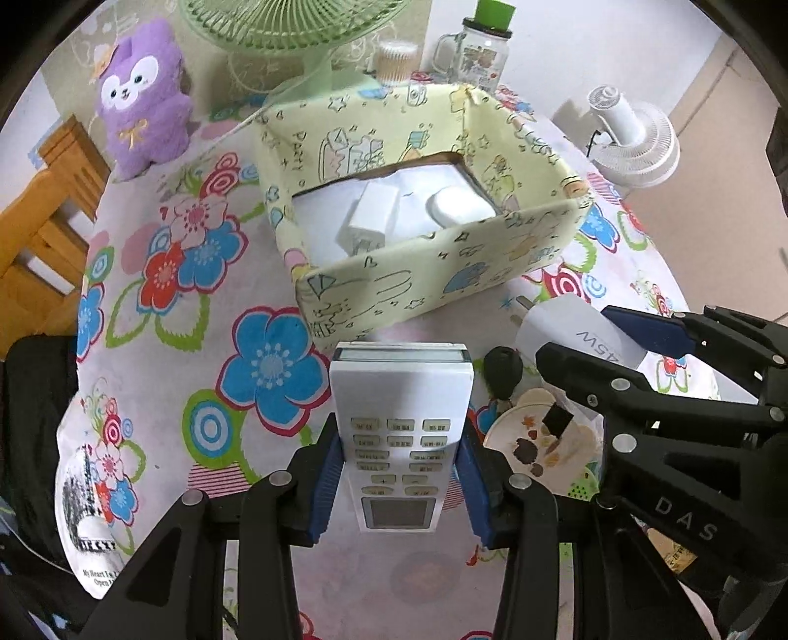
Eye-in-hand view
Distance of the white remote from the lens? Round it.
around 4 inches
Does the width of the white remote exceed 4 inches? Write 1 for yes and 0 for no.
0
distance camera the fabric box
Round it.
around 7 inches
